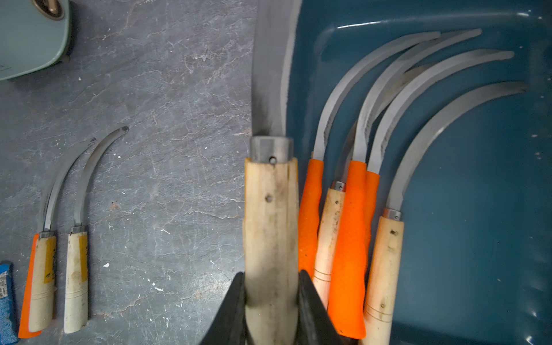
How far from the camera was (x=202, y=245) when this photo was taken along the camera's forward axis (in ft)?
0.831

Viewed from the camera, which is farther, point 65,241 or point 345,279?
point 65,241

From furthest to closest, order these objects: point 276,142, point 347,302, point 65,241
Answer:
point 65,241, point 347,302, point 276,142

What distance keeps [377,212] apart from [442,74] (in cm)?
13.9

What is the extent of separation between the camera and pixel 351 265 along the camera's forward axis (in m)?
0.172

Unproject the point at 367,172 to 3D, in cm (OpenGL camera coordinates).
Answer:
(9.4, 0.0, -18.9)

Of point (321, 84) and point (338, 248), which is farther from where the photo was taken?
point (321, 84)

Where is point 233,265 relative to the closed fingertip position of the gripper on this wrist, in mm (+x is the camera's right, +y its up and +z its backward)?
(-48, -57, -146)

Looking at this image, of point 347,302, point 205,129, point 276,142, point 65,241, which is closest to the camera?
point 276,142

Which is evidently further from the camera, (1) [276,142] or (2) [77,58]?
(2) [77,58]

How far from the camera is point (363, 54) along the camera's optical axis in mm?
209

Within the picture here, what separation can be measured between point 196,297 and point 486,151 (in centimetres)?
35.0

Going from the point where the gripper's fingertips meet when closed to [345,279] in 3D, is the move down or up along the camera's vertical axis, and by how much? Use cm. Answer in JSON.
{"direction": "down", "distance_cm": 3.8}

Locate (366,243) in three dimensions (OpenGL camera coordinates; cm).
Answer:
(8.7, -6.1, -17.8)

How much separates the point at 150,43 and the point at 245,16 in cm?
15.5

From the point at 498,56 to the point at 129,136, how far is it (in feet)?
1.459

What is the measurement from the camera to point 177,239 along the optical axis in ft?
0.863

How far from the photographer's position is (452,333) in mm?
179

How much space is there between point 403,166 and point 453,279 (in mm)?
108

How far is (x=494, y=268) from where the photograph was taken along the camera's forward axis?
0.569ft

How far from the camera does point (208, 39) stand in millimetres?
269

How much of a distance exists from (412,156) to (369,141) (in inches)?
1.58

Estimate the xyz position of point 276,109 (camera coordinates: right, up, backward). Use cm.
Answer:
(0.2, 2.2, -7.2)

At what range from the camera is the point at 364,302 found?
0.179 m

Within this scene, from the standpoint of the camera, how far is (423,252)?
0.187 meters

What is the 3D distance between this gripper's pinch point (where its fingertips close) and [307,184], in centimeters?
11.9

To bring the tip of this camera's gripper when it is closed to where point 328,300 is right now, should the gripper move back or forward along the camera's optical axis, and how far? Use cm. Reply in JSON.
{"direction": "forward", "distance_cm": 8.5}
